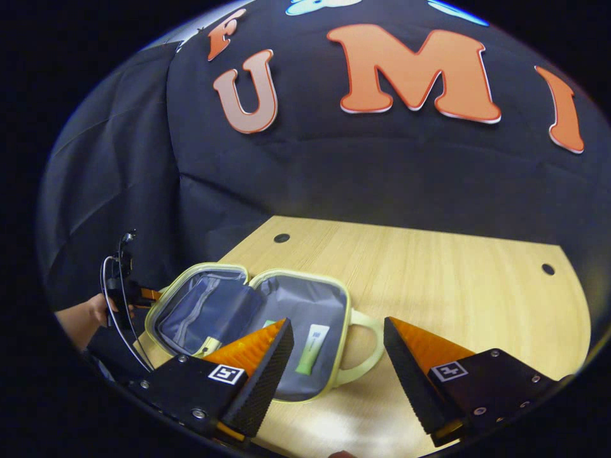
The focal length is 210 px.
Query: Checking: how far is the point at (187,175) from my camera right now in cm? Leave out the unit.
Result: 81.3
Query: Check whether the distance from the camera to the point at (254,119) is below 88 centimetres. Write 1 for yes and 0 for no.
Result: 1
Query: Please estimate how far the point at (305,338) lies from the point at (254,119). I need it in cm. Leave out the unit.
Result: 67.1
